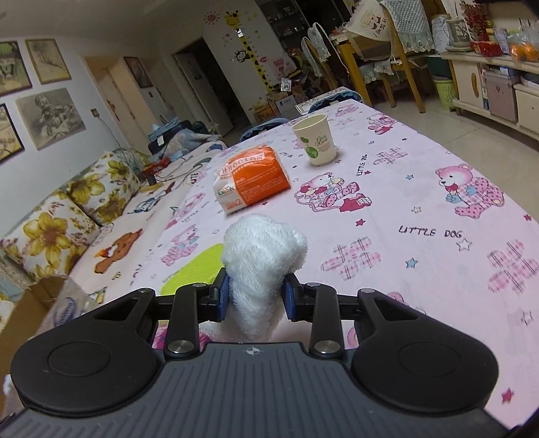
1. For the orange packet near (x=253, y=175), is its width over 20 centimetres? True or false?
false
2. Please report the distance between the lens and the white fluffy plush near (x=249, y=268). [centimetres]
Somewhere near 10.7 centimetres.
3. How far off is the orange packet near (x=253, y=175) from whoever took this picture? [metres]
Maybe 0.347 metres.
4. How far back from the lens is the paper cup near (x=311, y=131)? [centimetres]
34.5 centimetres.
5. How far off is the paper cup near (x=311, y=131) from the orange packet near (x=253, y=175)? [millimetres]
108 millimetres or so.
